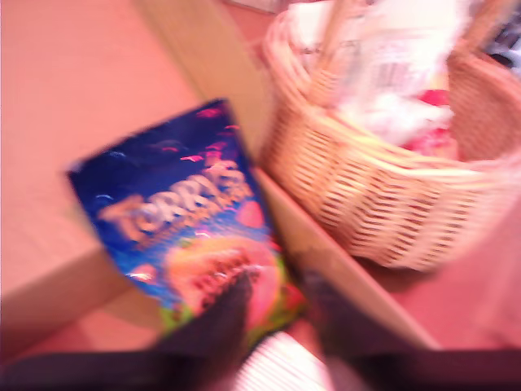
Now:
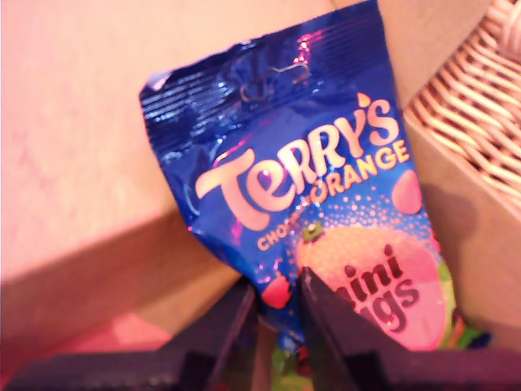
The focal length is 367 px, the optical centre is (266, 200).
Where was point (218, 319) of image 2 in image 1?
on the gripper
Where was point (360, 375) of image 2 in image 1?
on the gripper
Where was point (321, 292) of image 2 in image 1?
on the gripper
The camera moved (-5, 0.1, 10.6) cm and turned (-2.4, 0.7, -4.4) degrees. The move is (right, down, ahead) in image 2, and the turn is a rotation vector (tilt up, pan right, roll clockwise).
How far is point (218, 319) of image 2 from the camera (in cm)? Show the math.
In image 1: it moves with the camera, so can't triangulate
Estimated depth ~ 9.4 cm
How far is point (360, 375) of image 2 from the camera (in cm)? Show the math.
In image 1: it moves with the camera, so can't triangulate
Estimated depth ~ 6.7 cm
